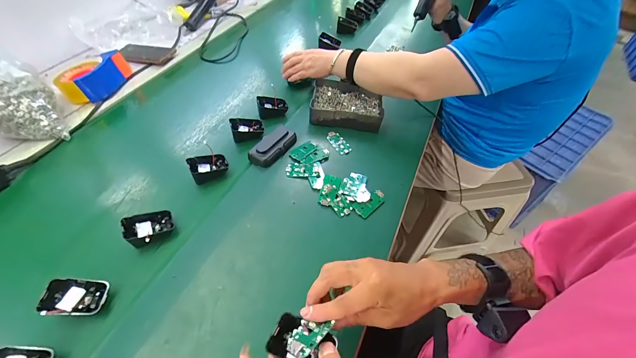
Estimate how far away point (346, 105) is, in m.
0.623
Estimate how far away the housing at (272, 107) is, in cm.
65.1
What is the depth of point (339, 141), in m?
0.592
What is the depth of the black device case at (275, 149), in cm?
56.3
